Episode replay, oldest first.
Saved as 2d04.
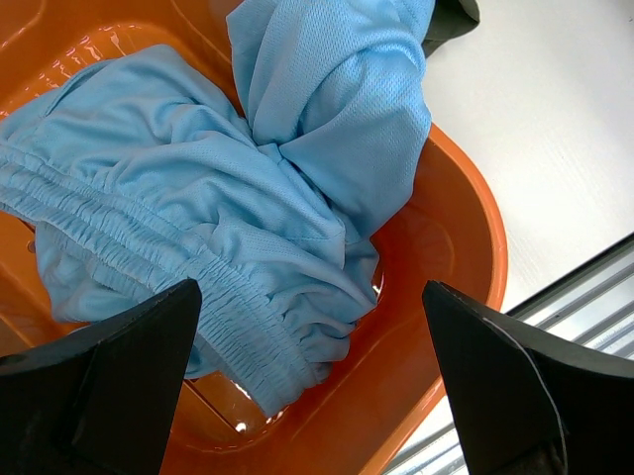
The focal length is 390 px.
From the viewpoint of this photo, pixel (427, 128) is 19.2 cm away.
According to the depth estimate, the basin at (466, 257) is 21.2 cm from the camera.
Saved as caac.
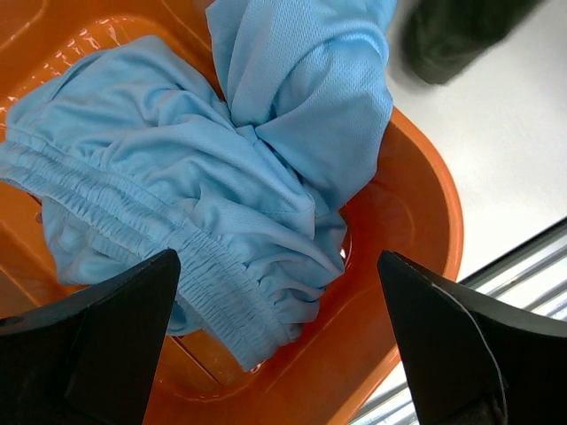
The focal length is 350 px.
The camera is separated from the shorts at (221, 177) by 24.2 cm.
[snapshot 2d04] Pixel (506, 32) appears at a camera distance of 39.2 cm.
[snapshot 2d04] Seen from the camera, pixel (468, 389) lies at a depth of 10.9 cm.
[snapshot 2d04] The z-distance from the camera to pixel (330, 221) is 24.3 cm.
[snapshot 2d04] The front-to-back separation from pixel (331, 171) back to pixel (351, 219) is 3.9 cm.
